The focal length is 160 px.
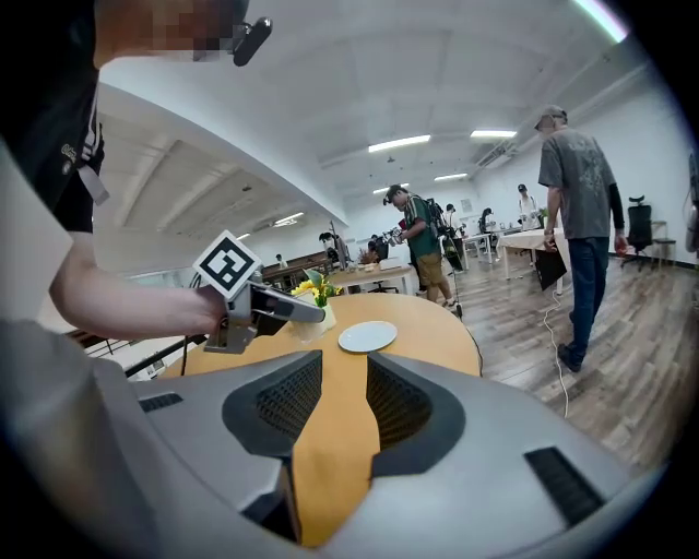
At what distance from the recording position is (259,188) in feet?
13.060

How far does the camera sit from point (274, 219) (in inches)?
216.43

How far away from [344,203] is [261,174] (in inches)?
165.04

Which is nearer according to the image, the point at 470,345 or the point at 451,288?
the point at 470,345

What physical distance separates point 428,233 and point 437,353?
1.602 metres

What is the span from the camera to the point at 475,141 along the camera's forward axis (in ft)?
10.048

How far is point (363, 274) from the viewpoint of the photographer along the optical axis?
67.50 inches

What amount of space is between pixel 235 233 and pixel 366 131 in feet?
18.844

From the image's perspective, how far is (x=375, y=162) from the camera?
4099 mm

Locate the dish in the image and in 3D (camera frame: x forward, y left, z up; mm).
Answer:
[367,335], at (426, -52, -163)

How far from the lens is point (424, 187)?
509.9cm

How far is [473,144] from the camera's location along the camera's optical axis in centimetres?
329.5

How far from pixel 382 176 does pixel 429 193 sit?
5.712 feet

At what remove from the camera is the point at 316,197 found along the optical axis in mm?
3150

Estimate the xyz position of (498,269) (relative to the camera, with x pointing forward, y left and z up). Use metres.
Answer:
(2.853, -3.256, 0.128)

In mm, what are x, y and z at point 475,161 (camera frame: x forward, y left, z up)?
(4153, -4370, 3915)

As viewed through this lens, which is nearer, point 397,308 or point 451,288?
point 397,308

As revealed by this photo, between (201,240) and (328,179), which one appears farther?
(201,240)
